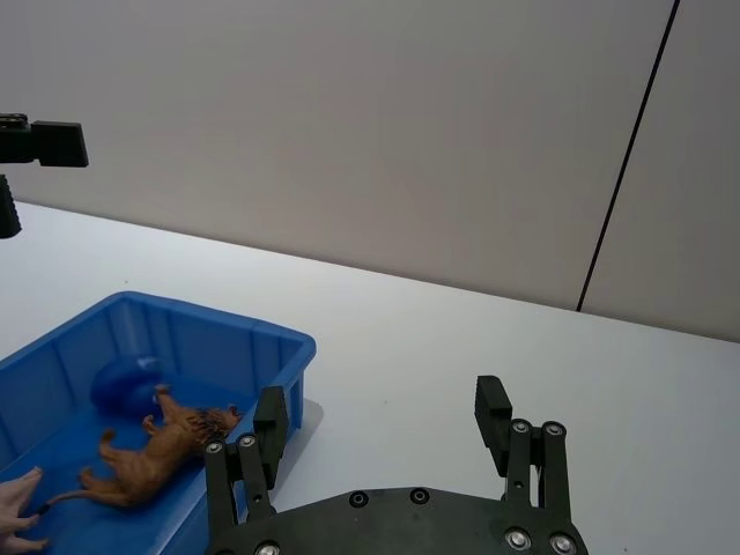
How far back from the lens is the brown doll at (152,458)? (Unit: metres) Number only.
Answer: 0.287
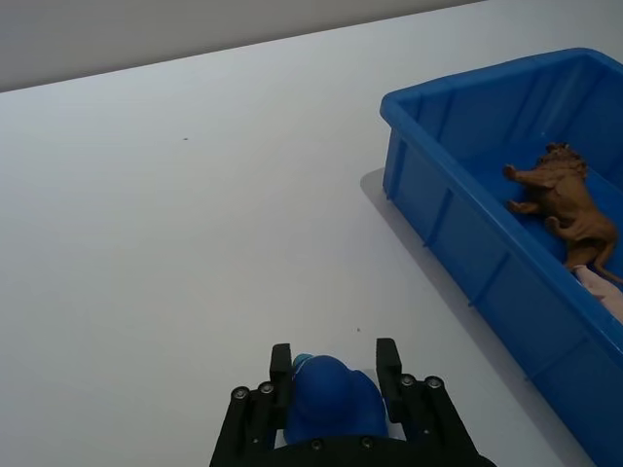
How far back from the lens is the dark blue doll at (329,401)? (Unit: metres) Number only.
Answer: 0.148
